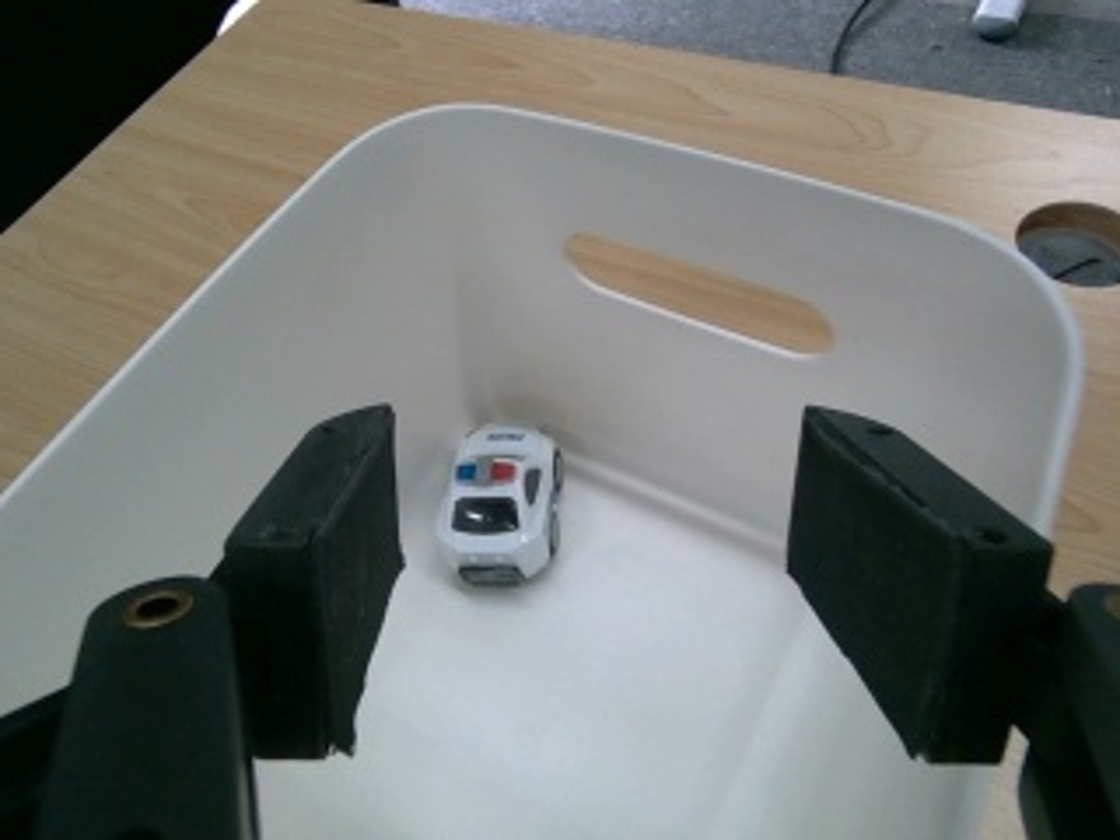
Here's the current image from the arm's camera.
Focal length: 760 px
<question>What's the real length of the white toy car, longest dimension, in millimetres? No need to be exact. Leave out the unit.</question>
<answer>60</answer>
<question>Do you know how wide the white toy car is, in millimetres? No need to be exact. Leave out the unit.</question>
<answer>41</answer>
